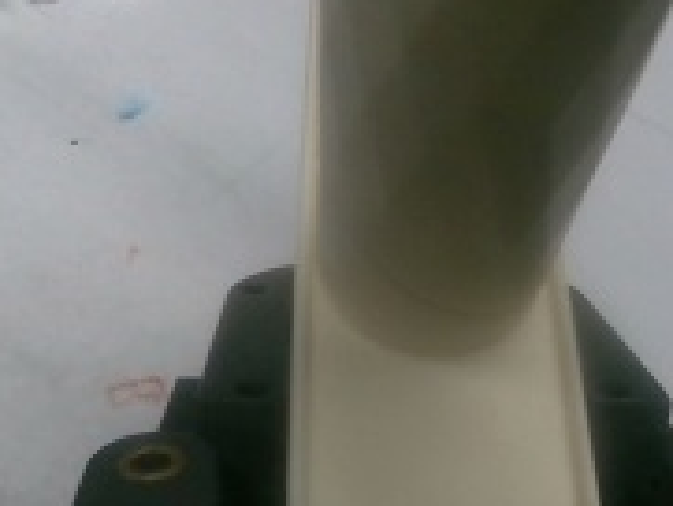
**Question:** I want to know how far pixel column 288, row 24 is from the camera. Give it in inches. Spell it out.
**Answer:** Twelve inches.

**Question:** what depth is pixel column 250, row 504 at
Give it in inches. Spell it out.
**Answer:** Three inches.

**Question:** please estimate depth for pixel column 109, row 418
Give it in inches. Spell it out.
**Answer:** Eight inches.

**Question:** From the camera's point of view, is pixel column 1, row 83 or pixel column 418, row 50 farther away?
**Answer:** Pixel column 1, row 83.

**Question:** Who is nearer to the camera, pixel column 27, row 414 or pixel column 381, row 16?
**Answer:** Pixel column 381, row 16.

